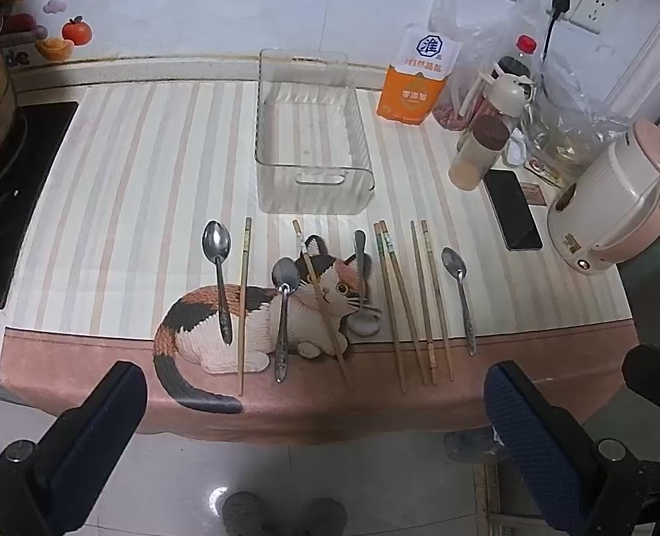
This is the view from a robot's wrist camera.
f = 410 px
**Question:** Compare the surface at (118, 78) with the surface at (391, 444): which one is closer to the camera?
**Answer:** surface at (118, 78)

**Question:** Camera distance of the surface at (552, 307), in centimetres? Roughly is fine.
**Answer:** 57

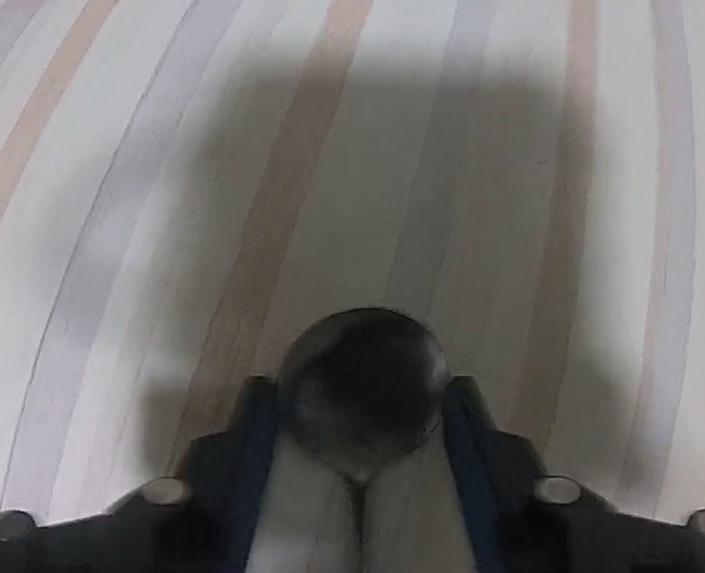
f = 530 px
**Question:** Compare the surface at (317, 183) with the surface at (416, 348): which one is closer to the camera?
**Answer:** surface at (416, 348)

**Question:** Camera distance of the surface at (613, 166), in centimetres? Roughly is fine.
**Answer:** 16

